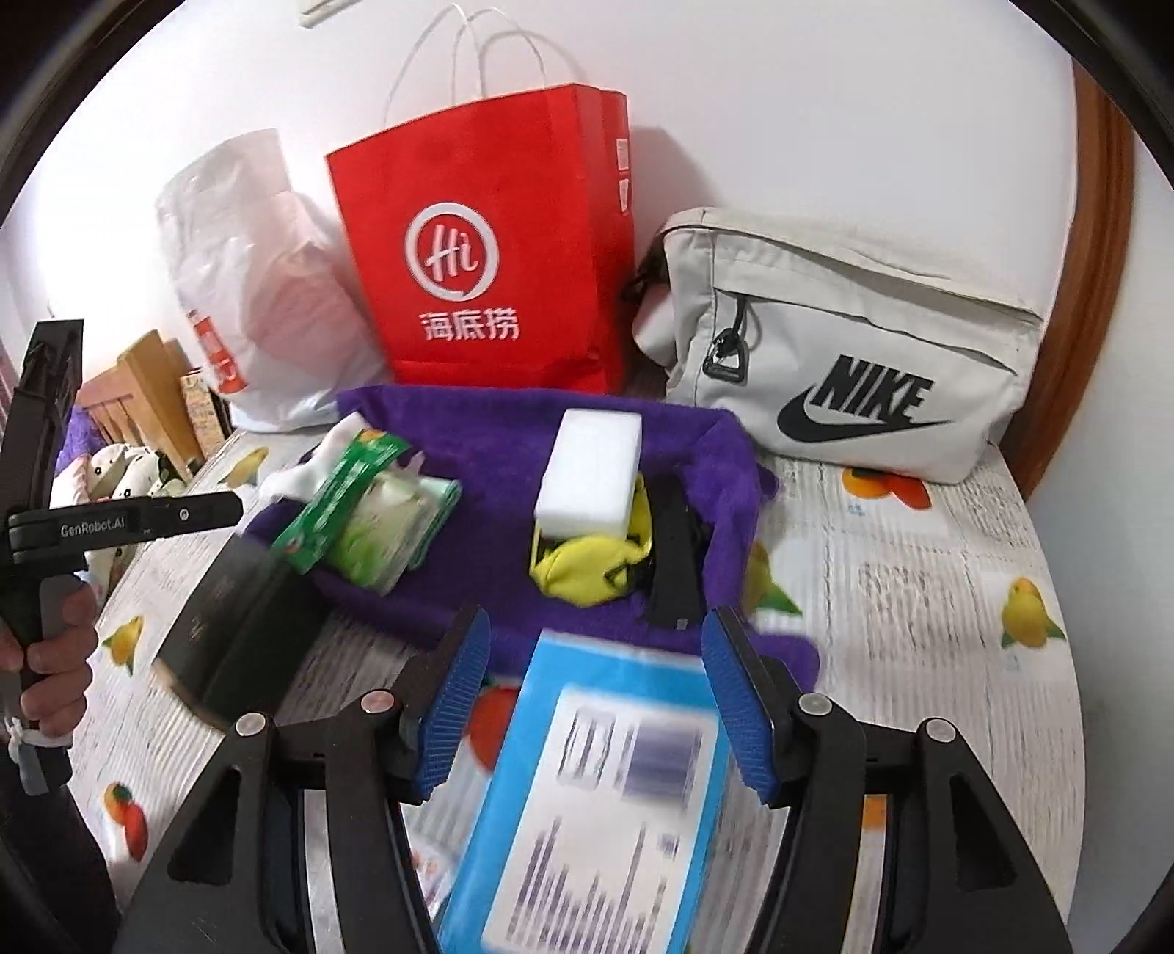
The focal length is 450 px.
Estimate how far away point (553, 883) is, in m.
0.115
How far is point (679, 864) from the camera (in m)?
0.118
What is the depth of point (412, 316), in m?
0.354
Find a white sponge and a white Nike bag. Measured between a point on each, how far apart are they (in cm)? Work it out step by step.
White sponge: at (588, 478), depth ≈ 25.2 cm
White Nike bag: at (845, 346), depth ≈ 26.3 cm
Offset in the image plane ≈ 19.7 cm
Depth offset = 26.3 - 25.2 = 1.1 cm
Straight-line distance = √(offset in the image plane² + depth offset²) = √(19.7² + 1.1²) = 19.7 cm
